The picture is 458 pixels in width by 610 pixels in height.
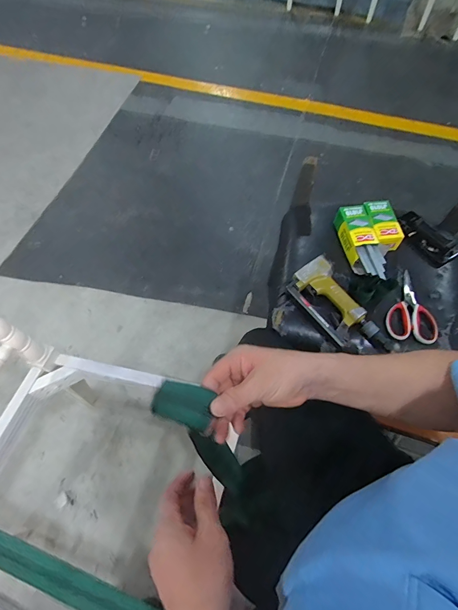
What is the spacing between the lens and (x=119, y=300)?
4.218 ft

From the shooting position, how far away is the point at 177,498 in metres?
0.376

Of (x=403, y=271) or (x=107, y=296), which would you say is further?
(x=107, y=296)

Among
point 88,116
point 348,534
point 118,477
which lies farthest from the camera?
point 88,116

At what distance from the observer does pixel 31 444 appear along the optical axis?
103.9cm

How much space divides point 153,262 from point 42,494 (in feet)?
2.893

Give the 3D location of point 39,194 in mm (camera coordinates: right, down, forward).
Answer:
(-965, -563, 1713)

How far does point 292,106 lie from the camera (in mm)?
1889

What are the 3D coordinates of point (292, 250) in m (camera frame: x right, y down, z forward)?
(0.167, -0.142, 0.878)

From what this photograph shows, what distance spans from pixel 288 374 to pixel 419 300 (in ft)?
1.684

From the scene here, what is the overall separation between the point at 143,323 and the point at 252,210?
0.760 metres

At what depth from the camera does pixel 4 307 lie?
47.04 inches

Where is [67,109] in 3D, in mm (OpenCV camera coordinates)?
(-955, -1152, 1978)

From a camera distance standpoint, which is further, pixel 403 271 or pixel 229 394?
pixel 403 271

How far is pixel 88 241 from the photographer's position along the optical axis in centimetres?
153.9

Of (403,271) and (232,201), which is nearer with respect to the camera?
(403,271)

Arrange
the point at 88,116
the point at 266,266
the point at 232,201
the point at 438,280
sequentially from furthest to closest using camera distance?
the point at 88,116
the point at 232,201
the point at 266,266
the point at 438,280

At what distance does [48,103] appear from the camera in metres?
1.939

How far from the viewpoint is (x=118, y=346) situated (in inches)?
48.85

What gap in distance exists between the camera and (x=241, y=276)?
1.352 m

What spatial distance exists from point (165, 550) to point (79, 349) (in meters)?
1.010

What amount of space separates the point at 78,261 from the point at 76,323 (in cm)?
44.0

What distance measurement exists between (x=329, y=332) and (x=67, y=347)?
93.7cm
